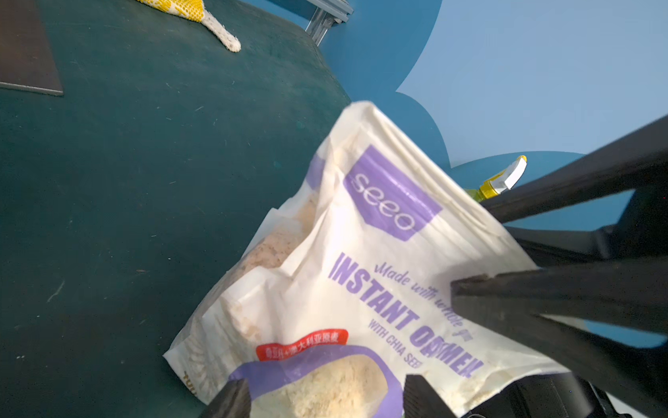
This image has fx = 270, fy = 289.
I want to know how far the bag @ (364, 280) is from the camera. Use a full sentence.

The bag @ (364, 280) has a depth from the camera of 10.8 centimetres.

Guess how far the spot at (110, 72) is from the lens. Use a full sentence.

Looking through the camera, the spot at (110, 72) is about 26.2 centimetres away.

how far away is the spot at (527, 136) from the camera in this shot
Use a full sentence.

Seen from the camera, the spot at (527, 136) lies at a depth of 50.5 centimetres.

